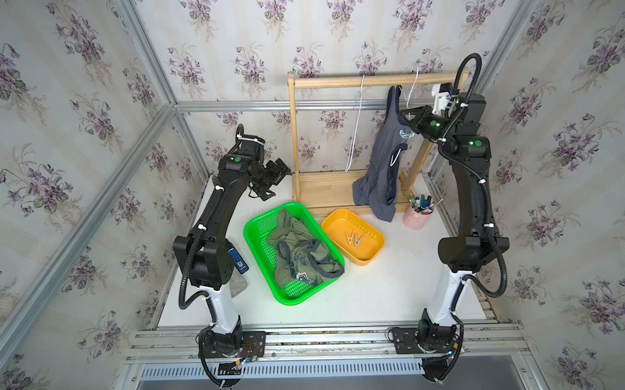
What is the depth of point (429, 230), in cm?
102.2
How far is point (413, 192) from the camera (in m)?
1.100
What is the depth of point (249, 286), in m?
0.875
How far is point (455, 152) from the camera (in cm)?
56.3
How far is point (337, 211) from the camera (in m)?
1.011
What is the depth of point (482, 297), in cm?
85.4
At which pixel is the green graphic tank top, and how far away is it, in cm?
(299, 257), 83.5 cm
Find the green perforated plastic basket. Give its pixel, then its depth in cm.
(257, 232), 98.1 cm
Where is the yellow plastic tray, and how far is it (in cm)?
(354, 238), 97.9 cm
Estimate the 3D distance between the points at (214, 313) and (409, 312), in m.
0.622
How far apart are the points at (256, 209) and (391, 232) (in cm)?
60.6
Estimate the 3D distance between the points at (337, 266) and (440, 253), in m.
0.324
